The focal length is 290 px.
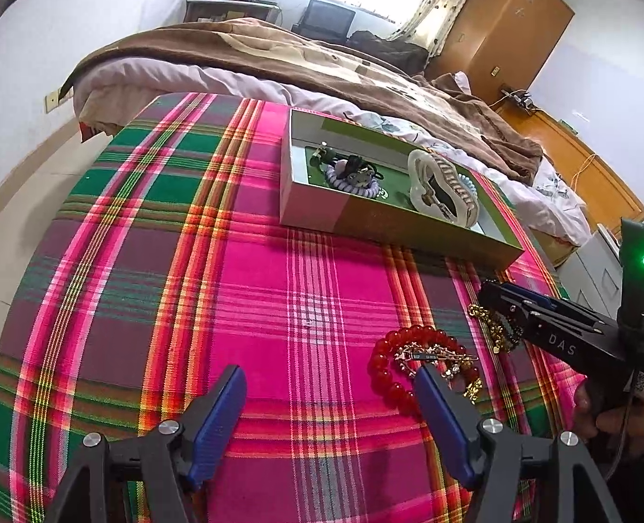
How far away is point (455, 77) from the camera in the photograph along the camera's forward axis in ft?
5.33

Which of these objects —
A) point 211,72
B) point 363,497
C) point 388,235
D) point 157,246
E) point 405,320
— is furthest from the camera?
point 211,72

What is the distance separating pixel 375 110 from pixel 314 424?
741mm

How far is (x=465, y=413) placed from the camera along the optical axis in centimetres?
7.6

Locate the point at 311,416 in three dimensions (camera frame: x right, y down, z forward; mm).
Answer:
(-6, 72, 121)

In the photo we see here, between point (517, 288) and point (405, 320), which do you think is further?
point (517, 288)

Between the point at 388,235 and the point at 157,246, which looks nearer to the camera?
the point at 157,246

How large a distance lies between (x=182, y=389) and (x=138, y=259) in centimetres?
8.1

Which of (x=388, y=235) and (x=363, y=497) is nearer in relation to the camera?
(x=363, y=497)

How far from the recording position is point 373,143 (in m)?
0.30

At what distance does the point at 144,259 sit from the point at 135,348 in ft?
0.18

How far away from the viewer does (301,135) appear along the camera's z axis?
11.33 inches

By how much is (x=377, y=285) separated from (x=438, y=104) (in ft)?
4.83

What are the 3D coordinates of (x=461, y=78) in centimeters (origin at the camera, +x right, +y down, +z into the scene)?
(99.3, -139.1, 163.1)

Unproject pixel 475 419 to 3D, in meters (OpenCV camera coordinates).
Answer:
(0.049, 0.049, 0.072)

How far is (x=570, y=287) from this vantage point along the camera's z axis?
81.9cm

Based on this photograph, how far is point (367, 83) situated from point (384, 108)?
1.012ft

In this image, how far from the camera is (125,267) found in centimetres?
13.7

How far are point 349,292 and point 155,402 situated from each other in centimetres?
12.7

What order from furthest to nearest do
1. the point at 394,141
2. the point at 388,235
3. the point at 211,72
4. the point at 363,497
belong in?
the point at 211,72, the point at 394,141, the point at 388,235, the point at 363,497

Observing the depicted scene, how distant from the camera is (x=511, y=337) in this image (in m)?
0.20

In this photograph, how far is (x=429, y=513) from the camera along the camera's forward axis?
0.319ft

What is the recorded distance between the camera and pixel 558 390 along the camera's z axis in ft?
0.60
